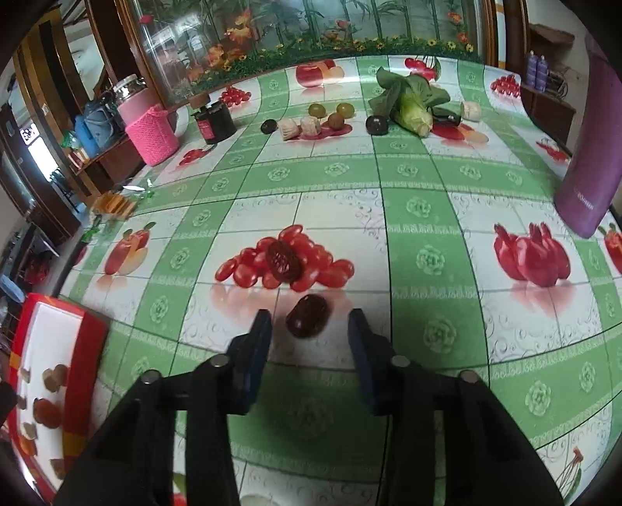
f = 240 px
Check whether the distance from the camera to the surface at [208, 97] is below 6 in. no
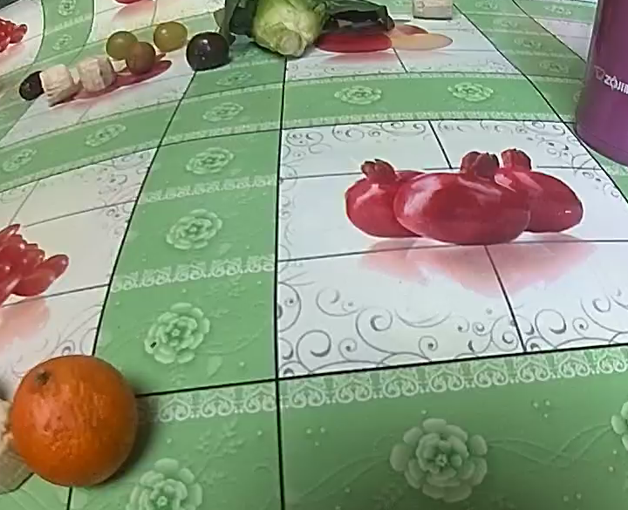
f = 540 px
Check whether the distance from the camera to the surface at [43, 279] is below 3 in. no
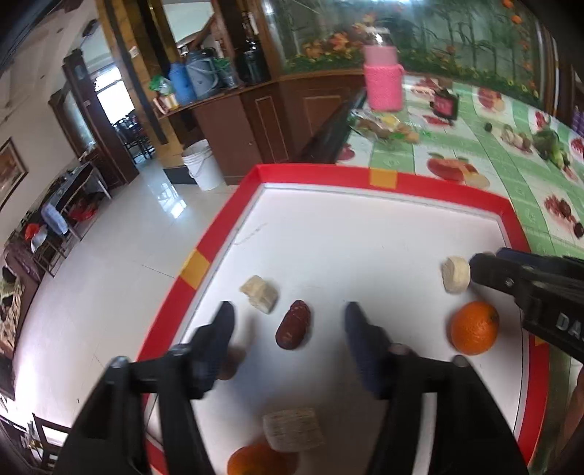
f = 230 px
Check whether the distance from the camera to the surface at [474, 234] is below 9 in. yes
